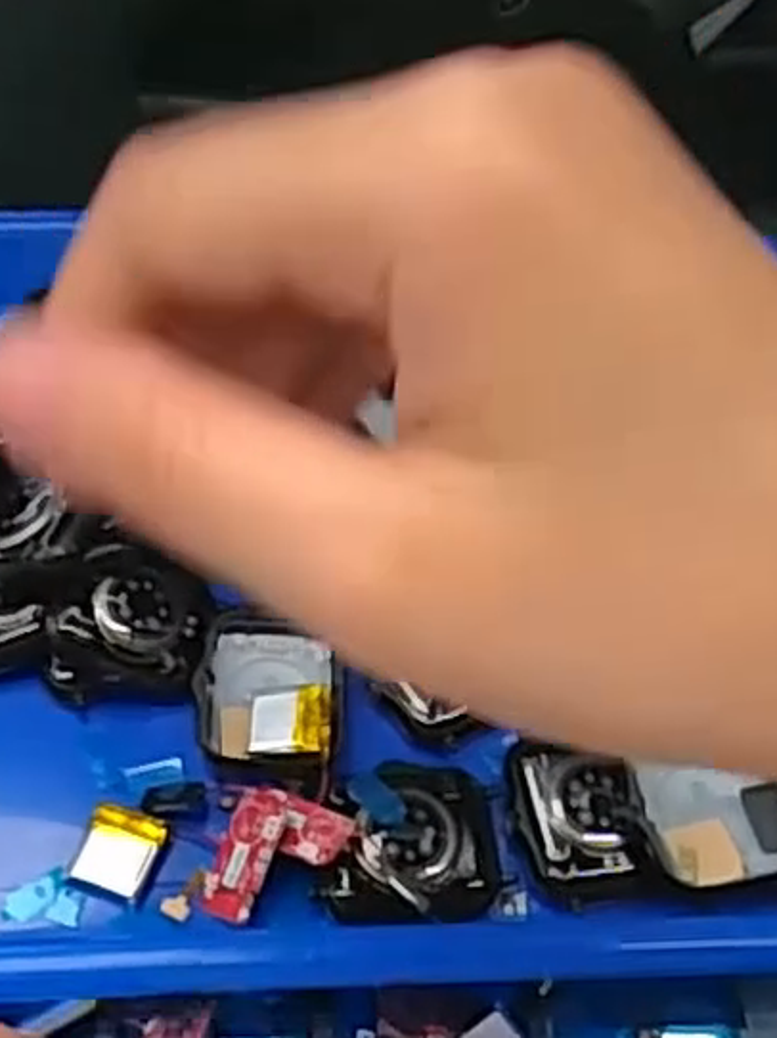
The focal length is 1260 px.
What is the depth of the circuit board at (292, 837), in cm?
29.0
